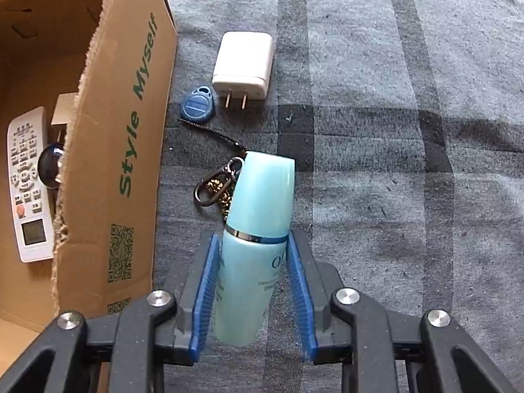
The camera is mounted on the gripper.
Teleop here, how wide is the white plug charger so I can set the jaws? Report lengths in inches.

1.7 in

Estimate depth: the white remote. Report lengths in inches.

8.5 in

How far into the scene is the bottle, counting from the camera? Report lengths in inches.

4.4 in

